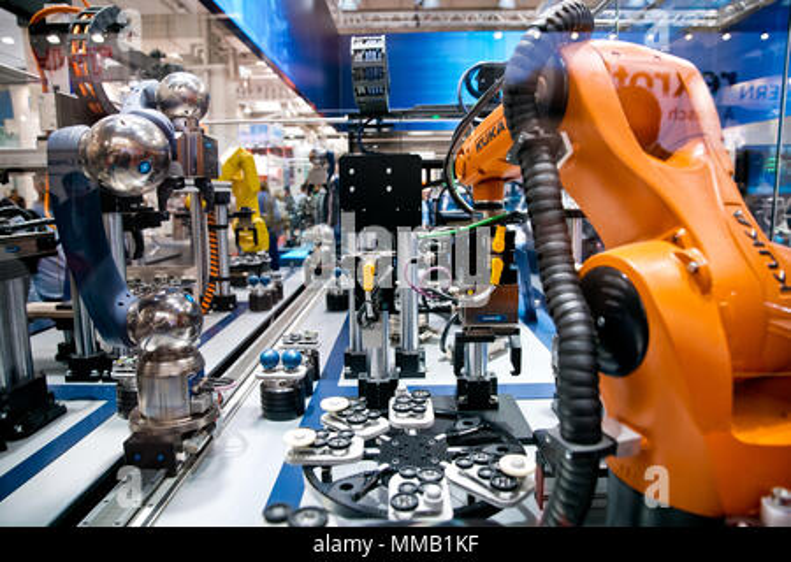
From the green wire at pixel (464, 229), how far is the industrial robot at pixel (101, 283), in m?
0.627

Is it the case that the green wire lies farther from the camera than the metallic cylinder at pixel (116, 252)?
nope

Estimate the distance between the camera and pixel (14, 366). Answer in m.
1.135

